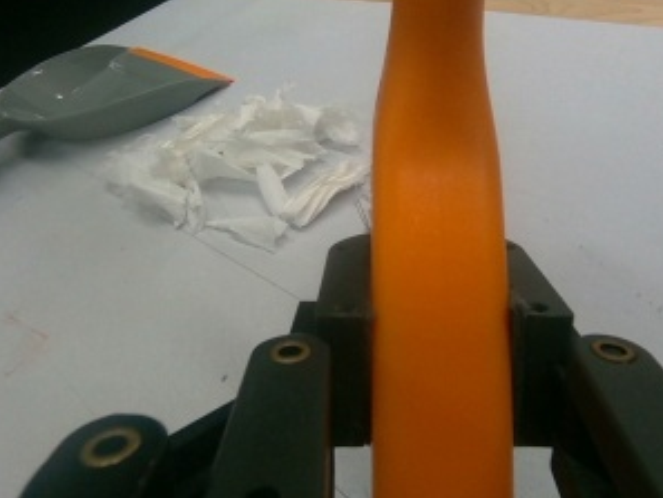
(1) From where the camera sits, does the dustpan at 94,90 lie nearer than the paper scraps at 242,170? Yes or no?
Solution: No.
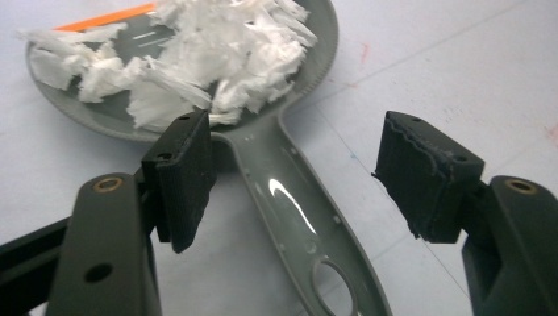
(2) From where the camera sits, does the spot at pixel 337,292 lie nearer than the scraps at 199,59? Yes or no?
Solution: Yes.
